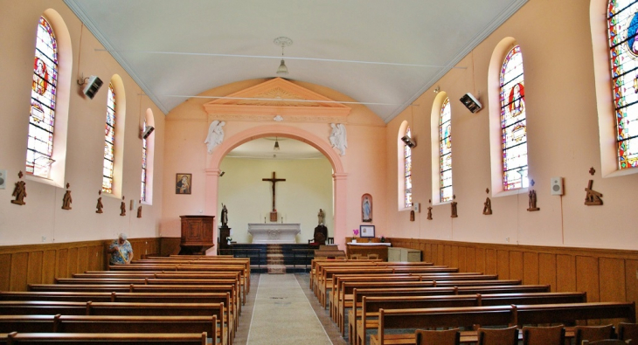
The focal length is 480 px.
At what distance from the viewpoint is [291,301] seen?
936cm

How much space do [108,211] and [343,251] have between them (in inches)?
282

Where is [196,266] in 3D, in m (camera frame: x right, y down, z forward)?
(-2.25, 1.73, 8.88)

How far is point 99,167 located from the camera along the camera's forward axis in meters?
9.59

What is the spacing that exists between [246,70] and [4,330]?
1134 cm

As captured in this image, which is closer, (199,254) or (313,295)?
(313,295)

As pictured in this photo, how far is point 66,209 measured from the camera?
8.05 m

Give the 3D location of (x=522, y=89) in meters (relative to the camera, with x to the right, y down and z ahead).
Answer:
(3.48, -1.42, 8.29)

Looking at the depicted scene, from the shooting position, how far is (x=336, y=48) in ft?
39.2

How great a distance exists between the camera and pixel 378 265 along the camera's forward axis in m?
9.72

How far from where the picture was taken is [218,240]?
19094 mm

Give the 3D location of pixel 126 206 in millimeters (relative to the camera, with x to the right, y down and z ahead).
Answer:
(-4467, 790, 11219)

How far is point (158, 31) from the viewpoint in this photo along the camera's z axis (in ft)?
32.8

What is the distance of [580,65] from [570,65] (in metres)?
0.23

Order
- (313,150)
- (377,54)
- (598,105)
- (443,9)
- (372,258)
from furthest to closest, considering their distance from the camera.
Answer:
(313,150)
(372,258)
(377,54)
(443,9)
(598,105)

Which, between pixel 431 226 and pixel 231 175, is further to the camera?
pixel 231 175

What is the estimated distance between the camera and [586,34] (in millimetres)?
6402

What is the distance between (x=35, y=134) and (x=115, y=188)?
3.47 meters

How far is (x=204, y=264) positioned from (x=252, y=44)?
5.60 m

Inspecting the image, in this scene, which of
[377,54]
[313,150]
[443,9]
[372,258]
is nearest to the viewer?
[443,9]

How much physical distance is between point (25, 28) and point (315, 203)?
17721 mm

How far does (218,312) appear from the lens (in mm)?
4535

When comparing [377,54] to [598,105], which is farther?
[377,54]
